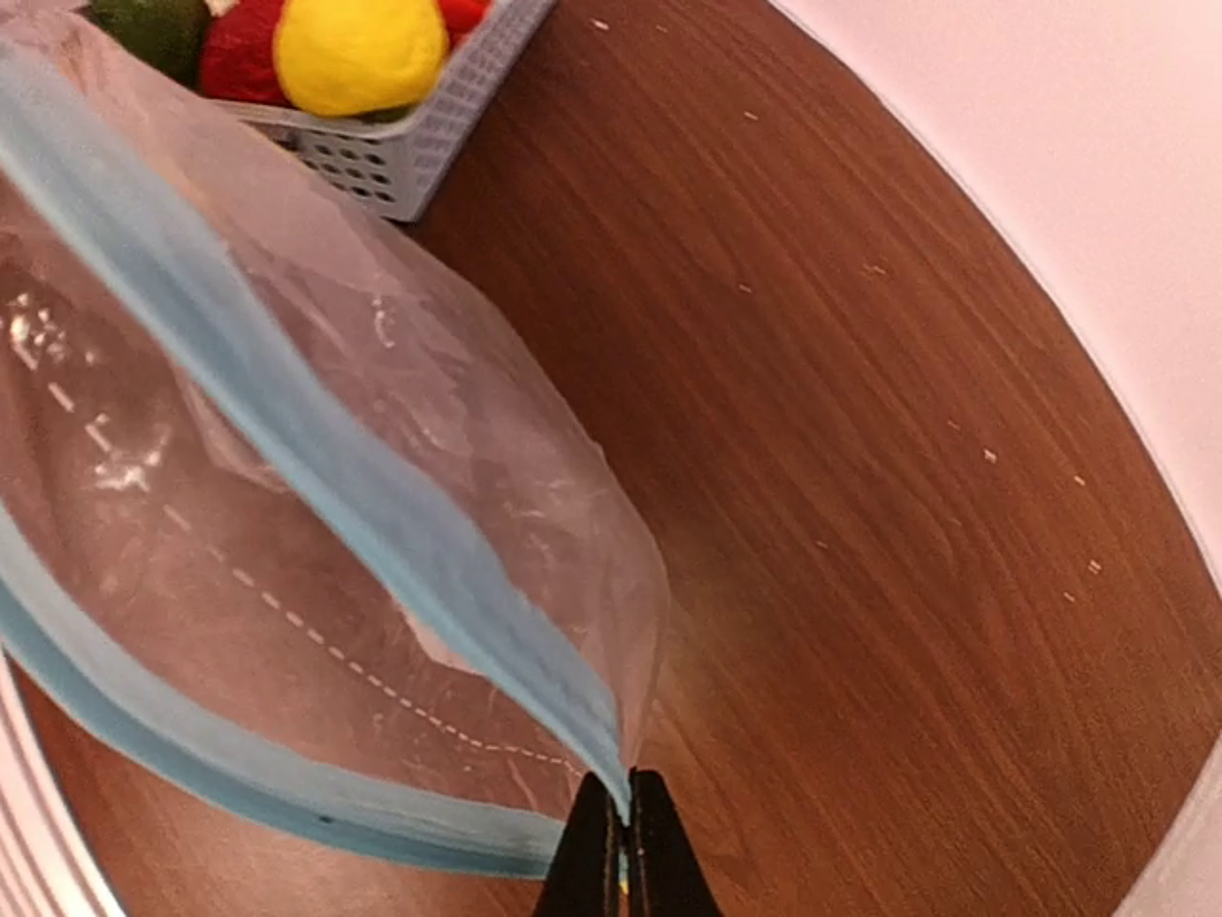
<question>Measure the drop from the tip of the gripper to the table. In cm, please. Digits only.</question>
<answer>19.0</answer>
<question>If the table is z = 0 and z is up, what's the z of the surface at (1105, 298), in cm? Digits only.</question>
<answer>2.8</answer>
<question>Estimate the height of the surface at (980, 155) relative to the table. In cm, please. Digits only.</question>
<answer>2.1</answer>
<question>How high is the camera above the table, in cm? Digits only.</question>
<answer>29.3</answer>
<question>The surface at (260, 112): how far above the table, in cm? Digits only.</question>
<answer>8.3</answer>
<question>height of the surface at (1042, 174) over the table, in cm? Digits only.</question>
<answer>5.3</answer>
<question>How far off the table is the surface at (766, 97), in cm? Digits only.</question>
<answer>0.0</answer>
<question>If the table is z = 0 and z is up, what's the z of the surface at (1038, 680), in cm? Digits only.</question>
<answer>0.0</answer>
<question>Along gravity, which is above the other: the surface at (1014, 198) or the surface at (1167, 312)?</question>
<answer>surface at (1167, 312)</answer>
